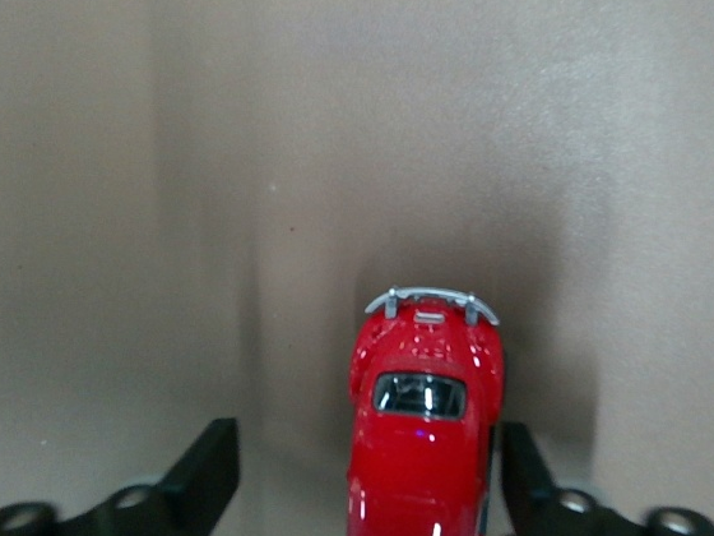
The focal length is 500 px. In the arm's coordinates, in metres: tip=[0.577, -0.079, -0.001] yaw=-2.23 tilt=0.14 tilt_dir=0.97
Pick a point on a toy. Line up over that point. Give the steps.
Toy: pixel (423, 461)
Spot straight below the gripper: (374, 438)
Error right in the picture: about 0.020 m
Error up in the picture: about 0.017 m (as if seen from straight overhead; perspective puts the point's pixel below the landing spot)
Picture right, in the arm's axes = (cos(yaw), sin(yaw)) = (cos(-2.23), sin(-2.23)) = (-0.612, -0.790)
Picture up, in the arm's axes = (-sin(yaw), cos(yaw)) = (0.790, -0.612)
Move = error right * picture right + error up * picture up = 0.020 * (-0.612, -0.790) + 0.017 * (0.790, -0.612) = (0.001, -0.026) m
New position = tip + move = (0.577, -0.079) + (0.001, -0.026) = (0.578, -0.105) m
Length of the move = sqrt(0.001^2 + (-0.026)^2) = 0.026 m
Lined up already (within 0.02 m)? 0.026 >= 0.02, so no
